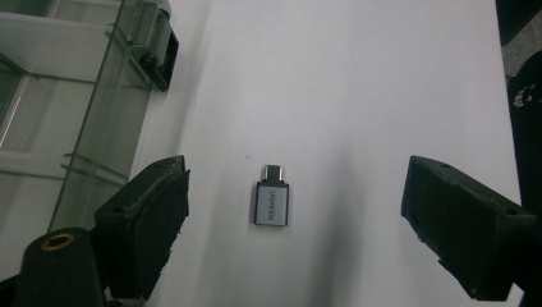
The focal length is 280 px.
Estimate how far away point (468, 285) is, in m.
0.068
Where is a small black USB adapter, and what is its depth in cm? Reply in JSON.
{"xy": [271, 188], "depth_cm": 12.2}
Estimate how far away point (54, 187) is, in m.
0.122
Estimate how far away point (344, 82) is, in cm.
14.6
